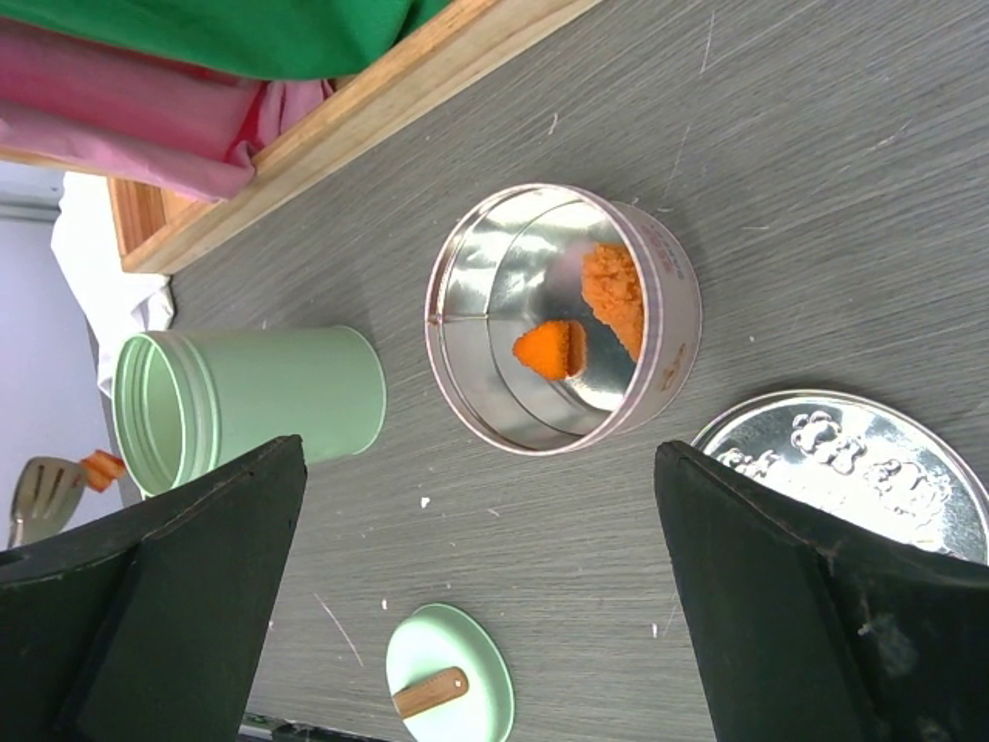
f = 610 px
Seen through the back of a slide of this image, which side holds the round metal tin at [850, 456], right or left?
Left
Which side edge, left or right, would the round metal tin at [850, 456] leave the frame through if it took the longest horizontal path out?
Left
